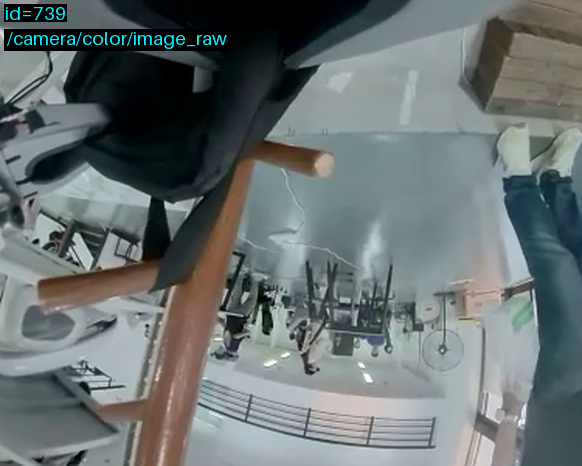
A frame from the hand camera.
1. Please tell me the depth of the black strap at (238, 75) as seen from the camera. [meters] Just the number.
0.082
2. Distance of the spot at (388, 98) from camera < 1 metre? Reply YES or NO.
YES
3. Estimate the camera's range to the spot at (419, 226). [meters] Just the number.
1.561
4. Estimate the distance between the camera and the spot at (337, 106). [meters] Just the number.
0.780
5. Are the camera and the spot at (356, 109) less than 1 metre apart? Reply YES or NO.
YES
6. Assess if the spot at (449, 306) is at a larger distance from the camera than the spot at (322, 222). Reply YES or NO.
YES
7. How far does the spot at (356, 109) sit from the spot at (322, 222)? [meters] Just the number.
0.967
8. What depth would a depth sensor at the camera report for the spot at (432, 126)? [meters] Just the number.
0.740
